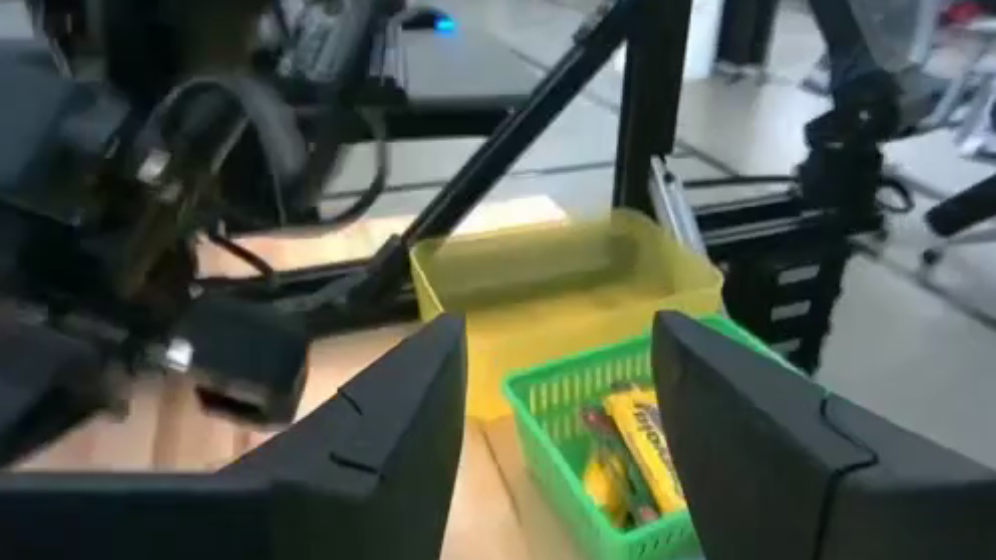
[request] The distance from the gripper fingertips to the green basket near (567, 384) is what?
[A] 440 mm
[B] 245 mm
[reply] [B] 245 mm
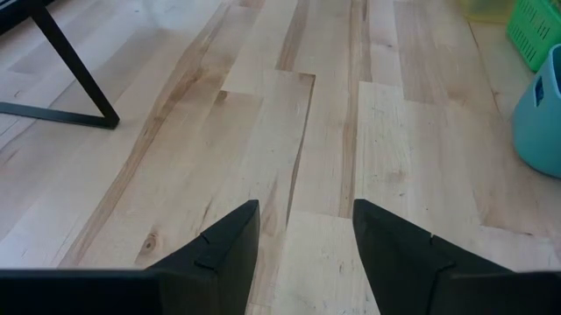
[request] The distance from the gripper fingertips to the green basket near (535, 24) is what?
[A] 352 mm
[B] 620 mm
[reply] [A] 352 mm
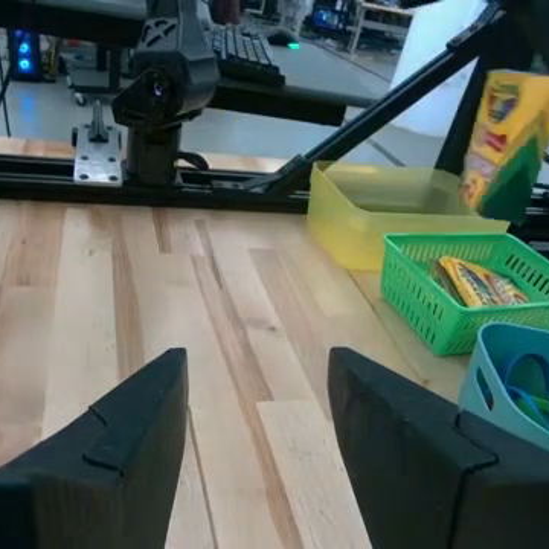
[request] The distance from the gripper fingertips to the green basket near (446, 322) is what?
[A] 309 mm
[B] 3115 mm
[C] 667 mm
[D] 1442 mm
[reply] [A] 309 mm
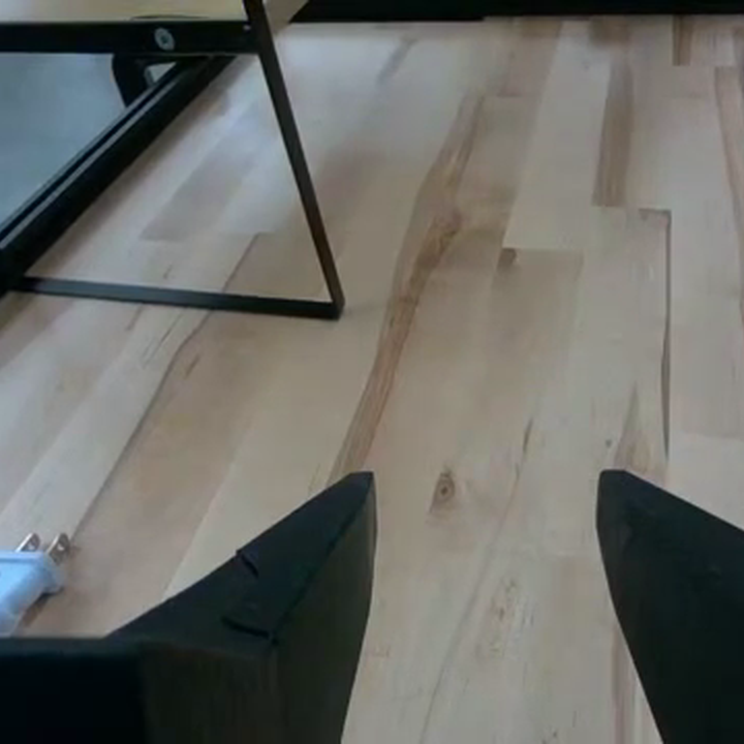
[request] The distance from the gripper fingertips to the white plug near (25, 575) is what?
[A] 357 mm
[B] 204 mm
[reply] [B] 204 mm
